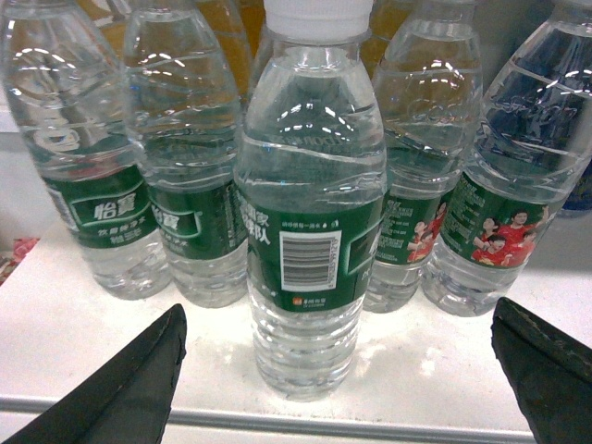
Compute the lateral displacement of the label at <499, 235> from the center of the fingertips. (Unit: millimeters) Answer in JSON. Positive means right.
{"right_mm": 109}

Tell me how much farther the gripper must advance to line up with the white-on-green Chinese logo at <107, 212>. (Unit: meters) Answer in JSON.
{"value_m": 0.125}

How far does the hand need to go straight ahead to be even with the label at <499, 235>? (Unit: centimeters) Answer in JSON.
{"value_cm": 11.7}

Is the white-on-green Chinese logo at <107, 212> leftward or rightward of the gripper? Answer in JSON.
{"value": "left"}

